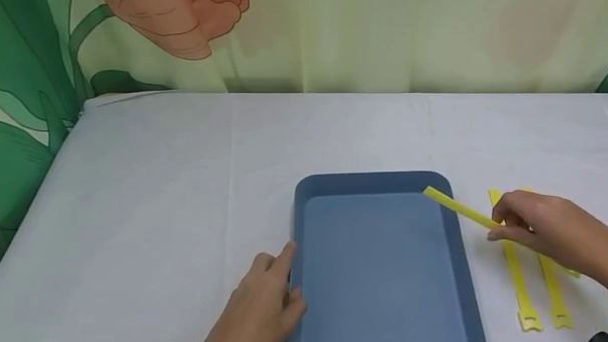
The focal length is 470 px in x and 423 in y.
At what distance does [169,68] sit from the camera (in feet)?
2.545

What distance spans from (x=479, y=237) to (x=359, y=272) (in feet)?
0.498

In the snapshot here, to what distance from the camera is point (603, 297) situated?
475 millimetres

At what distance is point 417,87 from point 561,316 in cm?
42.6

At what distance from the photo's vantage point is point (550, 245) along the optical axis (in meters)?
0.415

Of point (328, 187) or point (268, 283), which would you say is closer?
point (268, 283)

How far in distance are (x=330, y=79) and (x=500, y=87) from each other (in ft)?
0.924

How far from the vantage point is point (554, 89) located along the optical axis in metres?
0.731

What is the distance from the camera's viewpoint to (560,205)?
1.398 ft

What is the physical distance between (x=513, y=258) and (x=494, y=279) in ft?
0.125

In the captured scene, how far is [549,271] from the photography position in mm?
507

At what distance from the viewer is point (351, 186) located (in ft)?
1.915

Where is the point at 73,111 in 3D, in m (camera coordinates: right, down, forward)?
(-0.342, -0.100, 0.754)

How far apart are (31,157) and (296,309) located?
1.430 feet

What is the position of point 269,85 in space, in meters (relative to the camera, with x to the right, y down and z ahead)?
(-0.053, -0.153, 0.769)

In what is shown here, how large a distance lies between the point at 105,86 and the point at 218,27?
23.2 cm

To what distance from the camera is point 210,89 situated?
0.782m

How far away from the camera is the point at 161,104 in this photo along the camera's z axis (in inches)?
29.59

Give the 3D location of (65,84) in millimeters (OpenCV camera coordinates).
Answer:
(-343, -140, 732)
